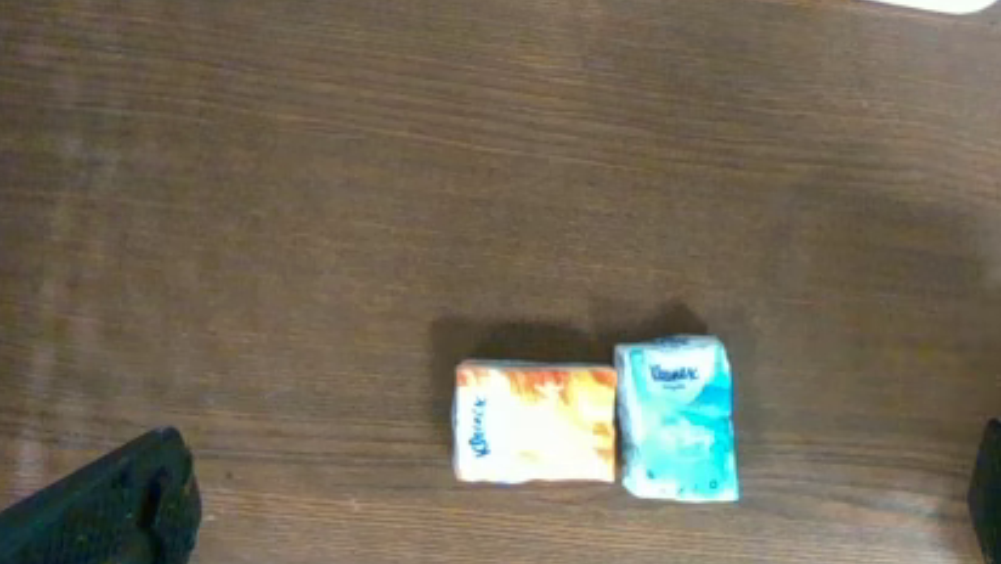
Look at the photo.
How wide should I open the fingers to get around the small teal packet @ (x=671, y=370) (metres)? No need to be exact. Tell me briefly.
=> To fit around the small teal packet @ (x=671, y=370), the fingers should spread 0.05 m.
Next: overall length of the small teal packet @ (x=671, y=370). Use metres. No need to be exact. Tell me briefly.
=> The true length of the small teal packet @ (x=671, y=370), not its pixel size, is 0.07 m.
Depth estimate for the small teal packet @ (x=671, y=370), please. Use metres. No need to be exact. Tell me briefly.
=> The distance between the lens and the small teal packet @ (x=671, y=370) is 0.37 m.
